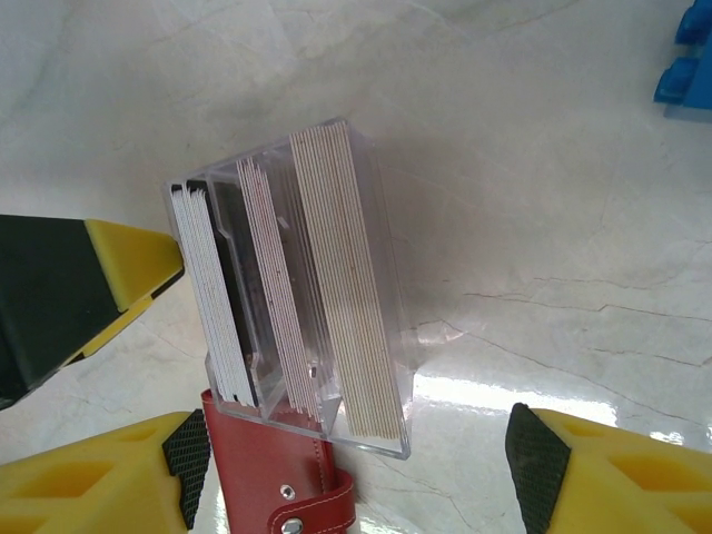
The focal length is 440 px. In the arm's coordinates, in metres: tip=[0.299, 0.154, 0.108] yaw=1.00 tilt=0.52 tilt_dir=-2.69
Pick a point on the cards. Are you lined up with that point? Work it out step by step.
Cards: pixel (347, 289)
Where the gripper would land: (398, 384)
Gap right in the picture ≈ -0.013 m
Gap up in the picture ≈ 0.025 m
Picture right, in the arm's axes = (cos(yaw), sin(yaw)) = (cos(1.00), sin(1.00)) = (0.540, 0.841)
Picture up, in the arm's axes = (-sin(yaw), cos(yaw)) = (-0.841, 0.540)
Move = gap right × picture right + gap up × picture up = -0.013 × (0.540, 0.841) + 0.025 × (-0.841, 0.540) = (-0.028, 0.003) m
Goal = tip + move = (0.299, 0.154) + (-0.028, 0.003) = (0.271, 0.157) m
Distance to move = √((-0.028)² + 0.003²) = 0.028 m
Lined up (within 0.02 m)? 0.028 ≥ 0.02, so no
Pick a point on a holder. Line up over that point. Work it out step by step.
Holder: pixel (279, 490)
Where the gripper would land: (398, 384)
Gap right in the picture ≈ -0.094 m
Gap up in the picture ≈ -0.113 m
Picture right, in the arm's axes = (cos(yaw), sin(yaw)) = (cos(1.00), sin(1.00)) = (0.540, 0.841)
Picture up, in the arm's axes = (-sin(yaw), cos(yaw)) = (-0.841, 0.540)
Move = gap right × picture right + gap up × picture up = -0.094 × (0.540, 0.841) + (-0.113) × (-0.841, 0.540) = (0.044, -0.140) m
Goal = tip + move = (0.299, 0.154) + (0.044, -0.140) = (0.343, 0.014) m
Distance to move = √(0.044² + (-0.140)²) = 0.147 m
Lined up before the move (within 0.02 m)? 0.147 ≥ 0.02, so no
